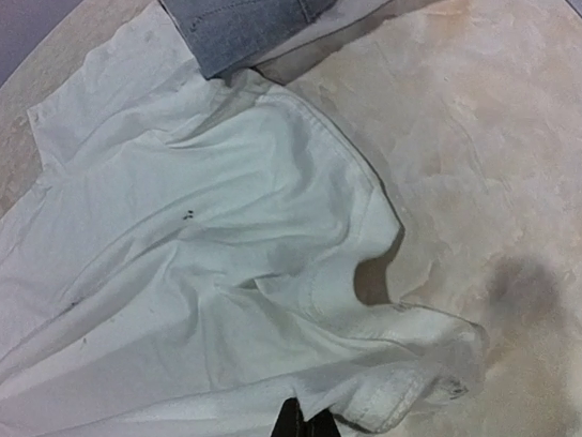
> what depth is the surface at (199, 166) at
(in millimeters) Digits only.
237
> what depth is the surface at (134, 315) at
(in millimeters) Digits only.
237
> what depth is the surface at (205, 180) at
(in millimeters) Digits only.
235
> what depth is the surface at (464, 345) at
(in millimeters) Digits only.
160
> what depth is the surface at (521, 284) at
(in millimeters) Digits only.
167
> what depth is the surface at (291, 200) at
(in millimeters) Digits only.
207
